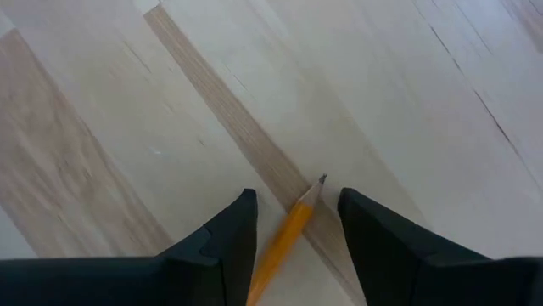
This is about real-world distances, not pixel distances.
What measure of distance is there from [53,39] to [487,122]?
15.9 centimetres

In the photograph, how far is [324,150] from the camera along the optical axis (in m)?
0.101

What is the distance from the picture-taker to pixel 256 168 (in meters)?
0.100

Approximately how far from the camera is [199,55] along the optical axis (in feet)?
0.318

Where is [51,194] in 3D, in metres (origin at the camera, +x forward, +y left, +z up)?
(0.097, 0.080, -0.014)

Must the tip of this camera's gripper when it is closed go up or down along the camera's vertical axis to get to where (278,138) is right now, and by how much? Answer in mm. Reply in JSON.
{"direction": "up", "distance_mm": 25}

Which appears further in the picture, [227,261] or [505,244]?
[505,244]

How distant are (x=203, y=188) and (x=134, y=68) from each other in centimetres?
4.8

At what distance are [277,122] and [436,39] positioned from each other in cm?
6.6

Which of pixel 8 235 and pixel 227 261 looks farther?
pixel 8 235

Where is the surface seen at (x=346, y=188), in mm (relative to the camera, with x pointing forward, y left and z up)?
(102, -27, -12)

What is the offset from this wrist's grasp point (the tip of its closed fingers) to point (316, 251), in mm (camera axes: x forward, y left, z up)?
(-7, -6, -16)

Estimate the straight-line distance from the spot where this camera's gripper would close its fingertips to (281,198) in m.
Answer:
0.012

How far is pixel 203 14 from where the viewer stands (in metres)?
0.096

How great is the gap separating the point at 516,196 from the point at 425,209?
36 mm

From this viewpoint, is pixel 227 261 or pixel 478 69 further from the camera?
pixel 478 69

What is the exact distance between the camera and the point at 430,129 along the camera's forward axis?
4.00 inches

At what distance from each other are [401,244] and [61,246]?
11.3 cm

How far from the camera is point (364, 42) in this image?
9.9 centimetres

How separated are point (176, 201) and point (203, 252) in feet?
0.138

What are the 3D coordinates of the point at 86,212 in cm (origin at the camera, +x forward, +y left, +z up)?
(9.8, 6.7, -2.0)

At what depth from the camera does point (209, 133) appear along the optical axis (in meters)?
0.098

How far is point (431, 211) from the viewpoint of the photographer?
0.339 ft

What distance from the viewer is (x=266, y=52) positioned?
0.320 feet

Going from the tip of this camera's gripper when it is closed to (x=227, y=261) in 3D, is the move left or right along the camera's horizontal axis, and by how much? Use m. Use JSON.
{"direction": "left", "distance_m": 0.021}
